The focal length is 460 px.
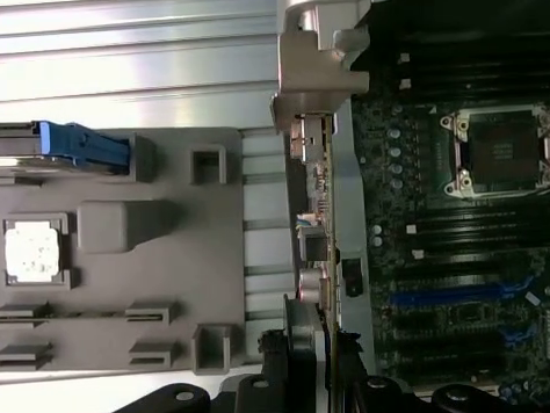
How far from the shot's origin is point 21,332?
39.4cm

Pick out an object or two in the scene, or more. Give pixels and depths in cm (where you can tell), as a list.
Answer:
- case wall (315, 188)
- gpu (308, 355): 13.4 cm

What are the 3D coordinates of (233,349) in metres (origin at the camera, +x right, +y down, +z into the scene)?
(-0.036, 0.125, 0.395)

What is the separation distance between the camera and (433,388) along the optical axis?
14.99 inches

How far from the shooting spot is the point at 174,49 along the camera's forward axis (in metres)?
0.395

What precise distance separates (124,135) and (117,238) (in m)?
0.128

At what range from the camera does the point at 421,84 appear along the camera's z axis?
1.218 feet

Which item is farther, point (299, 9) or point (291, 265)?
point (291, 265)

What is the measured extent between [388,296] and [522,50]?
0.759 ft

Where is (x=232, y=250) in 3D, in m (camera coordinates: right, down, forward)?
(-0.036, 0.038, 0.394)

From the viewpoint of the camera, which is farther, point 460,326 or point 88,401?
point 88,401

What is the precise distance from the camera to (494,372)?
1.246 feet

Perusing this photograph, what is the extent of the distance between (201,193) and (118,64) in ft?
0.433

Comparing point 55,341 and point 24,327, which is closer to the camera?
point 24,327

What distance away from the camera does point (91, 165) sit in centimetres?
29.8

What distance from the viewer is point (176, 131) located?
391mm

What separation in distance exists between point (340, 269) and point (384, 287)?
0.164 meters

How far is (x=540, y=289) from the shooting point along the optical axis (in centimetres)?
37.9
